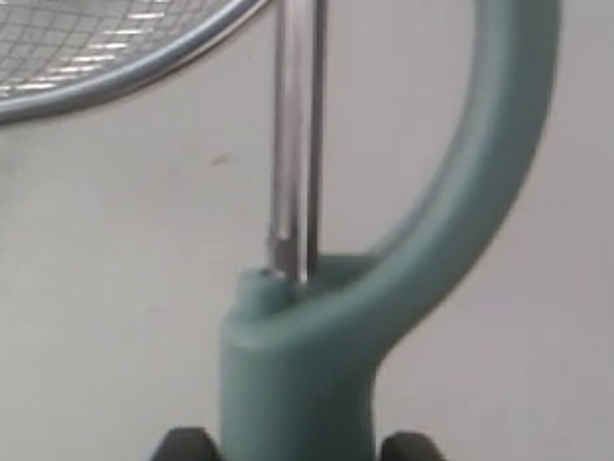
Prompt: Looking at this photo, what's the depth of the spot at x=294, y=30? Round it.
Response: ~11 cm

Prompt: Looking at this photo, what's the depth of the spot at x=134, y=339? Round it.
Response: ~26 cm

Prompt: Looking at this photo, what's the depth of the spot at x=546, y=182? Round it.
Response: ~25 cm

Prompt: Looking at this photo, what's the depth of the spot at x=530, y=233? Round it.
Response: ~25 cm

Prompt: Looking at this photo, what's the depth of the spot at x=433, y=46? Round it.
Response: ~25 cm

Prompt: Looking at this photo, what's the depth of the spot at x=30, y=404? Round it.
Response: ~26 cm

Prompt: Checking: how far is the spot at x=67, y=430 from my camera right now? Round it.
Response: ~26 cm

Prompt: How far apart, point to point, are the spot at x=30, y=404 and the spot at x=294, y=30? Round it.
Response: ~18 cm

